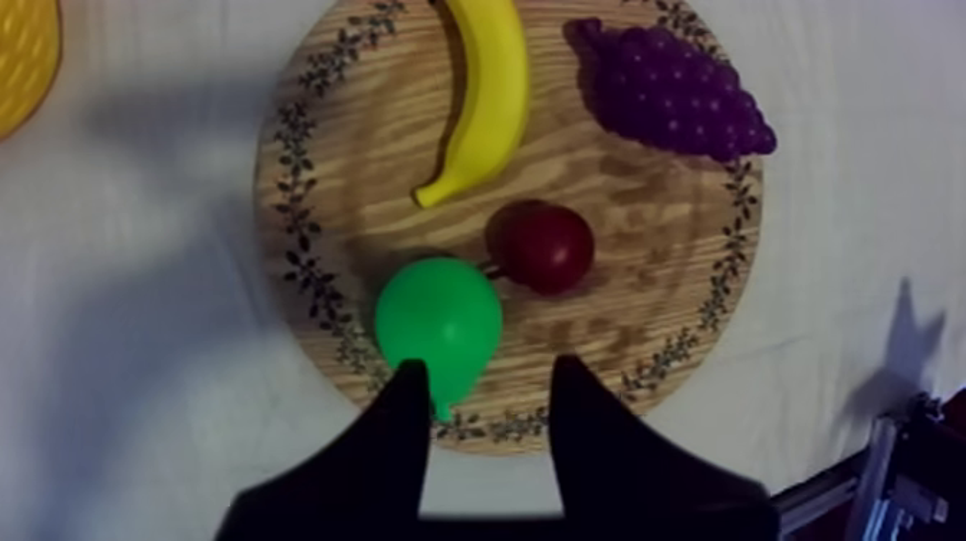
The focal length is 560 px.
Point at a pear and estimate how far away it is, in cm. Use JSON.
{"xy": [437, 317], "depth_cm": 28.5}
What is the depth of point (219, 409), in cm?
31.5
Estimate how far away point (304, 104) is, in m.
0.29
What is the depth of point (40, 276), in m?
0.27
